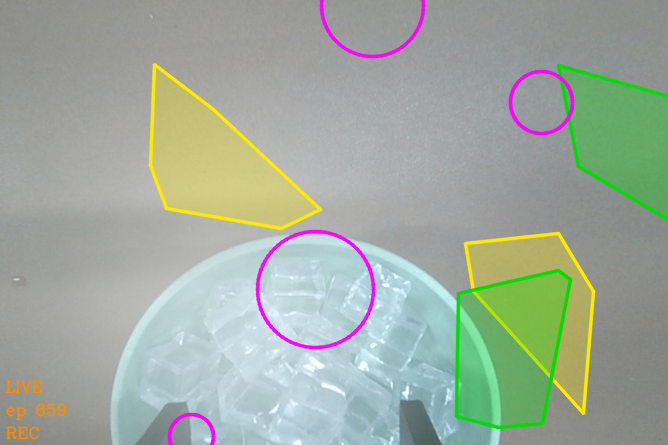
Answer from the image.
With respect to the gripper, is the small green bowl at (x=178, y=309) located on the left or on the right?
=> left
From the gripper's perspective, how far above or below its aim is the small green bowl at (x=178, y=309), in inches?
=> 1.5 inches up in the tool frame.
